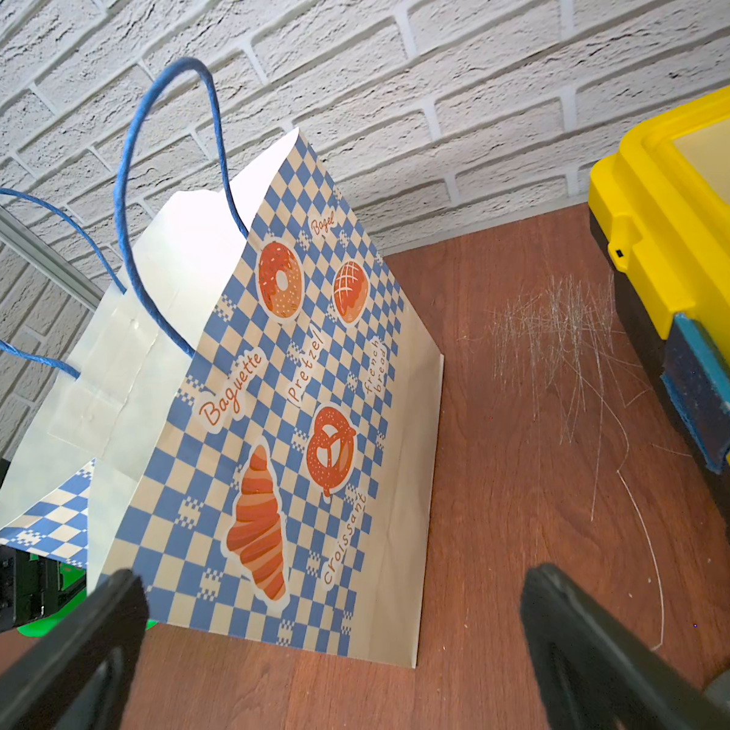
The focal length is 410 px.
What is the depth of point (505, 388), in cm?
41.1
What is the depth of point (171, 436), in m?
0.18
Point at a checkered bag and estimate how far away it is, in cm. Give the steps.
Position in the image: (273, 530)
Opposite edges: (249, 638), (316, 158)
Span in the image = √((316 - 249)² + (638 - 158)²) = 485 px
Actual span ≈ 27.8 cm
Distance = focal length · actual span / span in the image = 410 · 27.8 / 485 = 23.5 cm
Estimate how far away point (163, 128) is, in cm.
56.9
